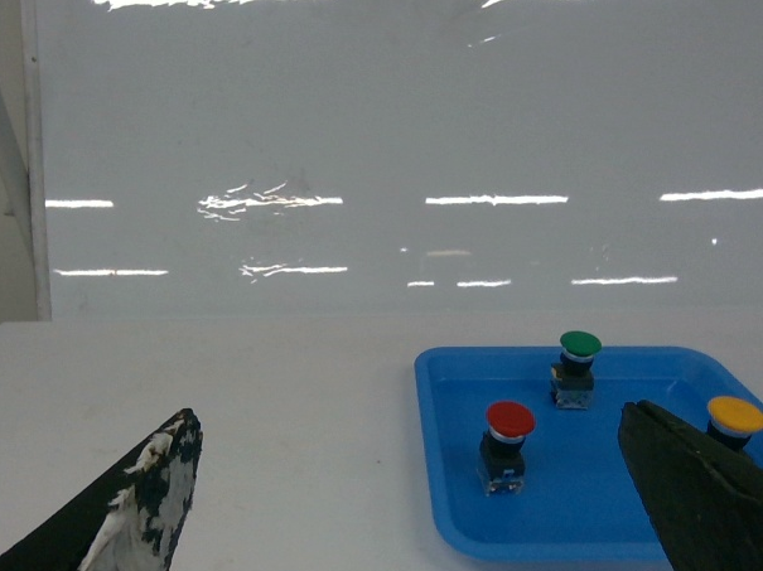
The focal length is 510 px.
Q1. How far is the red button at (510, 430) in front of your fingers, counting only the direction they point? Reply in plain English.
A1. Close to 20.9 centimetres.

Q2. The red button at (510, 430) — how much sideways and how much up or down to line up? Reply in plain English.
A2. 9.8 centimetres to the right and 21.0 centimetres down, then it's aligned.

Q3. How far apart are the jaw tips and the yellow button at (734, 417)? Reply in plain English.
A3. 41.7 centimetres, roughly.

